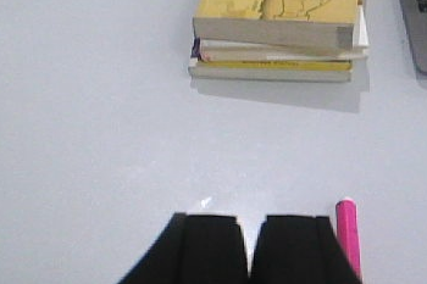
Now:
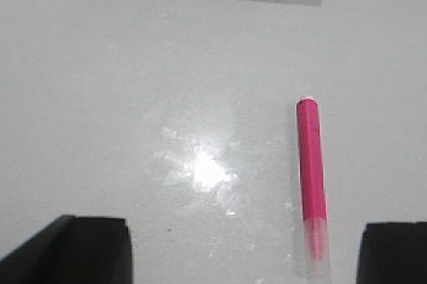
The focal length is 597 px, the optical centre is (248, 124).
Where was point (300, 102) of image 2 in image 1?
[339, 203]
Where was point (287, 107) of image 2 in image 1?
[326, 207]
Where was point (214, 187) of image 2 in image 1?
hidden
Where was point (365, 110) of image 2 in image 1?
[401, 214]
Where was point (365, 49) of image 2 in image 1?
[401, 155]
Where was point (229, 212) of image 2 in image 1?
out of view
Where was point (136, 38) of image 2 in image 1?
[186, 136]
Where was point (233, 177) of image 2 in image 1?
hidden
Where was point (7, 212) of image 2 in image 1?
out of view
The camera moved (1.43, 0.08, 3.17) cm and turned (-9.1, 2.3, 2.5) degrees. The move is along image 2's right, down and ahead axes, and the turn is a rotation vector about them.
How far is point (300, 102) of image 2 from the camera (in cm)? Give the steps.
Same point in image 1: (339, 203)
Lens distortion: small
Corrected for the turn = (339, 203) rotated by (9.1, -2.3, -2.5) degrees = (315, 104)
Shift in x = 315 - 300 = 15 px
Pixels from centre = 315 - 248 = 67 px
Depth = (focal length * move right - pixels from centre * move ahead) / shift = (597 * 1.43 - 67 * 3.17) / 15 = (853.71 - 212.39) / 15 = 641.32 / 15 = 42.8 cm
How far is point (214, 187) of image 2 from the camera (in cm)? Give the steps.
Same point in image 1: hidden, so can't triangulate
Estimated depth: about 40.7 cm
